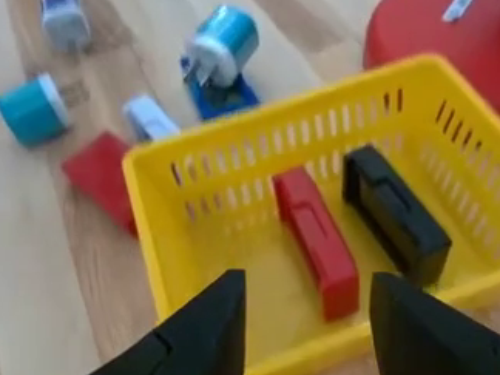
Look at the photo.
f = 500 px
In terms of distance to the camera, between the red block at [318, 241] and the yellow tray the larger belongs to the yellow tray.
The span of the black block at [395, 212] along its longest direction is seven centimetres.
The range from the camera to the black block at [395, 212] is twenty-one centimetres.
